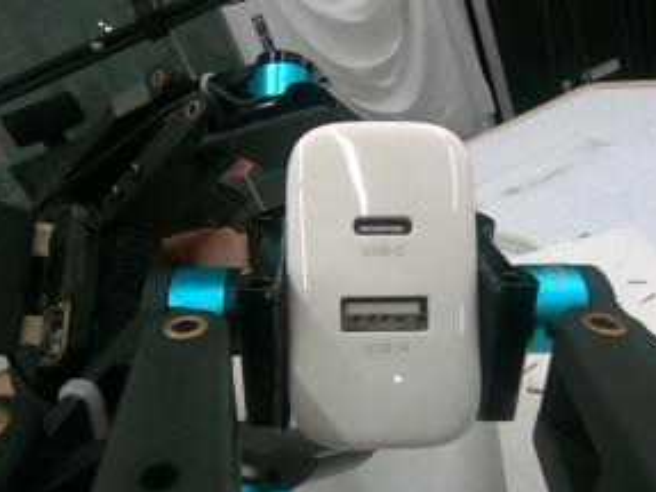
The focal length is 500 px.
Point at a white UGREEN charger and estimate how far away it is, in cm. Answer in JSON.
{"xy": [382, 252], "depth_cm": 9.4}
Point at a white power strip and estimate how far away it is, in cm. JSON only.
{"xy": [654, 296], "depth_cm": 20.9}
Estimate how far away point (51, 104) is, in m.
1.890
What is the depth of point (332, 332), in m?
0.092
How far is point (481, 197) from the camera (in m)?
0.457
